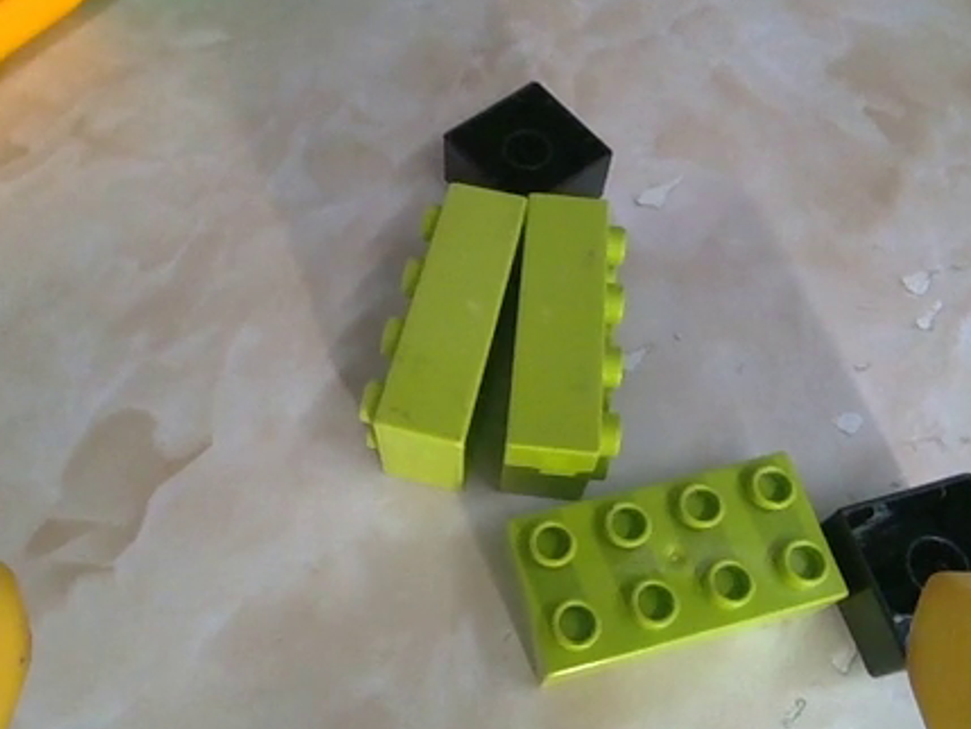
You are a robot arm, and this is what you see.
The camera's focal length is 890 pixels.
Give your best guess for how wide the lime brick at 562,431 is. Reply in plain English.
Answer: A grasp on the lime brick at 562,431 requires a jaw opening of about 23 millimeters.
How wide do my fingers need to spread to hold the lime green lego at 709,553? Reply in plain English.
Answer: The real width of the lime green lego at 709,553 is roughly 30 millimeters.
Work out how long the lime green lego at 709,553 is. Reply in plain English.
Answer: The estimate for the length of the lime green lego at 709,553 is 63 millimeters.
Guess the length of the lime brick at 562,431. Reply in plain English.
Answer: The actual length of the lime brick at 562,431 is close to 65 millimeters.
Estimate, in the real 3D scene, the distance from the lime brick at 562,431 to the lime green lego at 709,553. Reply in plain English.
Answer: The lime green lego at 709,553 lies at a distance from the lime brick at 562,431 of about 39 millimeters.
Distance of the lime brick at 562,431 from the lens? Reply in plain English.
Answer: The lime brick at 562,431 sits 182 millimeters from the camera.
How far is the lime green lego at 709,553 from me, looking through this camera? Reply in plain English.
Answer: The camera sees the lime green lego at 709,553 at a depth of 181 millimeters.
